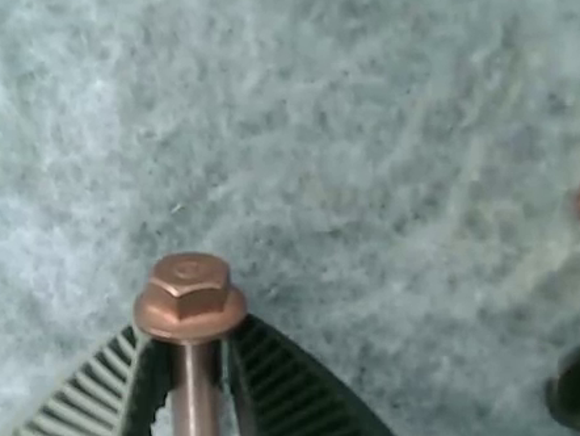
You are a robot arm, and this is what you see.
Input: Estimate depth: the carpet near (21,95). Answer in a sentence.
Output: The depth is 11.4 centimeters.
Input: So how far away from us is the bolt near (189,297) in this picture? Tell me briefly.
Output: Maybe 10.4 centimeters.
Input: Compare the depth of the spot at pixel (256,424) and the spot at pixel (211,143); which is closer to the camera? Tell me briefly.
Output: The spot at pixel (256,424), I think.
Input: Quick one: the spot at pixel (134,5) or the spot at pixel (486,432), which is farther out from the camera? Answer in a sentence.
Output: The spot at pixel (486,432) is deeper.
